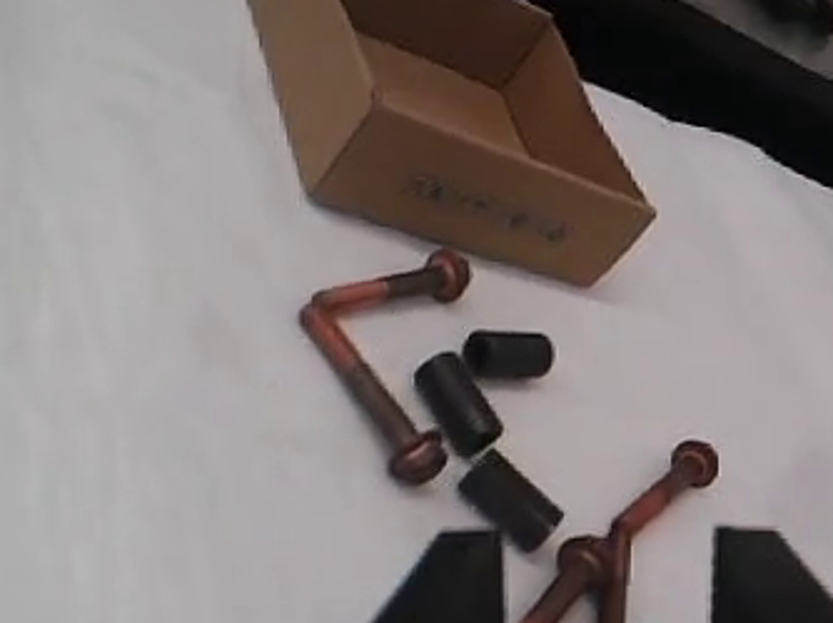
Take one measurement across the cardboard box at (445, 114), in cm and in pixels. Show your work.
Actual span: about 19.0 cm
Endpoints: (253, 17), (653, 220)
Span in the image = sqrt((653 - 253)^2 + (220 - 17)^2) = 449 px
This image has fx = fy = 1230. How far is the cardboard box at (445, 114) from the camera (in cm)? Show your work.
Depth = focal length * actual span / span in the image = 1230 * 19.0 / 449 = 52.0 cm
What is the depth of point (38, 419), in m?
0.324
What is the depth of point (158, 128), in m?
0.435
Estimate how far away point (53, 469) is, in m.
0.317
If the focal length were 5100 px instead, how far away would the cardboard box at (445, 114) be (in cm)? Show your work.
Depth = focal length * actual span / span in the image = 5100 * 19.0 / 449 = 215.8 cm
